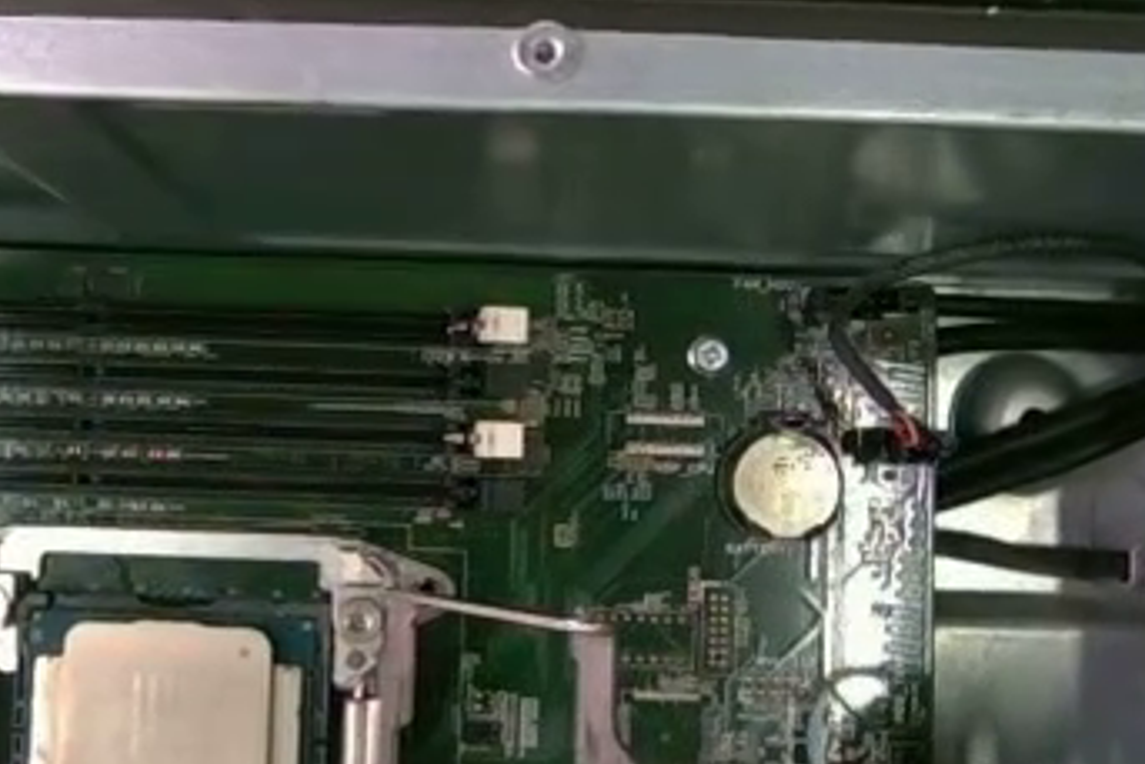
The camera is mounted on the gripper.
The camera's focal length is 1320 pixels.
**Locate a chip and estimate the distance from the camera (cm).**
(165, 742), 24.0 cm

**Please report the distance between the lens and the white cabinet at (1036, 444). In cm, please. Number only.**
Not visible

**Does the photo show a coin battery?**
Yes

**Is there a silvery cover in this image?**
Yes

